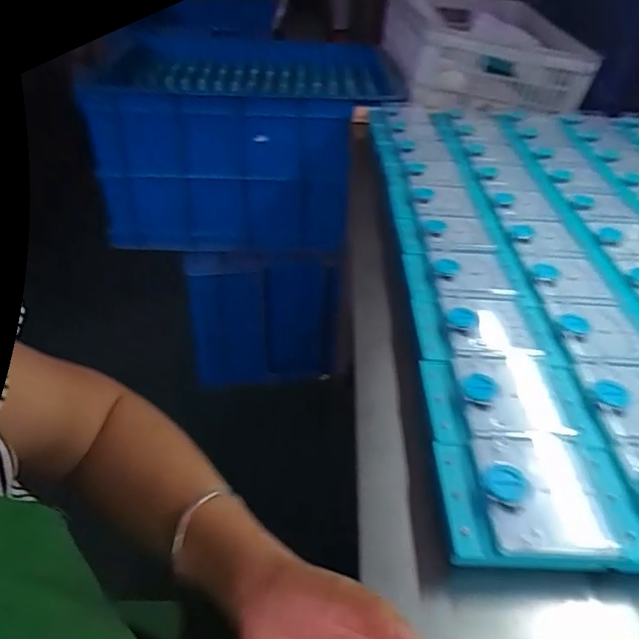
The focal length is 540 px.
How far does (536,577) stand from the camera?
388 mm

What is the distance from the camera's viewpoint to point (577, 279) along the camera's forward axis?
0.62 m

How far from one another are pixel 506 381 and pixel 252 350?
1.04 meters

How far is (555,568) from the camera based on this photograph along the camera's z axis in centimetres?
37.4

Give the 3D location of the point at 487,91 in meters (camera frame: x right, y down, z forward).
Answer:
(0.381, -0.518, 1.217)

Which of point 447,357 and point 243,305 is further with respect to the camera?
point 243,305

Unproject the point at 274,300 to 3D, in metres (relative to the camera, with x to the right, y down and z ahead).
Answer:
(-0.117, -0.049, 1.399)

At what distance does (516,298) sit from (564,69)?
82.3cm

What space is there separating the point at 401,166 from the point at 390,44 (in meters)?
0.78

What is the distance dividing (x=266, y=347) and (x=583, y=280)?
0.98 m

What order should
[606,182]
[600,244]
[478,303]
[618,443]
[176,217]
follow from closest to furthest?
[618,443]
[478,303]
[600,244]
[606,182]
[176,217]

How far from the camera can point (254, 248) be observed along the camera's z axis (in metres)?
1.33

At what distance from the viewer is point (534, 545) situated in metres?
0.36

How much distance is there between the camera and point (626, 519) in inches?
15.20

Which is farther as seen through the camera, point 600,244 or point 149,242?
point 149,242

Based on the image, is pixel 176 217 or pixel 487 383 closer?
pixel 487 383

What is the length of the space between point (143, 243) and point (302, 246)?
0.42 m

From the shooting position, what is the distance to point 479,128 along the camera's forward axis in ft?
3.17

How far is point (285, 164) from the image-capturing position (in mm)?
1236

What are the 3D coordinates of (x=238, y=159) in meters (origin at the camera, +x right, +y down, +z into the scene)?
(-0.185, -0.366, 1.224)

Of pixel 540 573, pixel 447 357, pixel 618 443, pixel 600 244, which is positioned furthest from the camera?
pixel 600 244

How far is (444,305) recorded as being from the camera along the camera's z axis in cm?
56.9

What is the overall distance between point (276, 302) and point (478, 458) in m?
1.02
